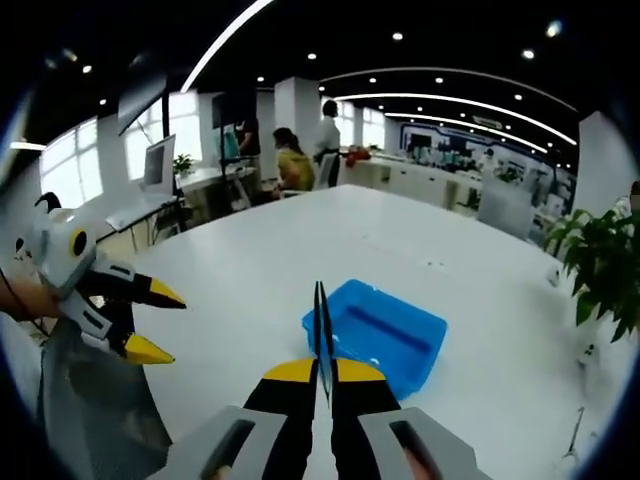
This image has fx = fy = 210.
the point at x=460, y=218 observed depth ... 0.78 m.
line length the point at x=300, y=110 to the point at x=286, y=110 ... 0.28 m.
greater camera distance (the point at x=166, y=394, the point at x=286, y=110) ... The point at x=286, y=110.
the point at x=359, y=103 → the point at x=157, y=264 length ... 6.46 m.
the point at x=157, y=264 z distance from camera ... 0.45 m.
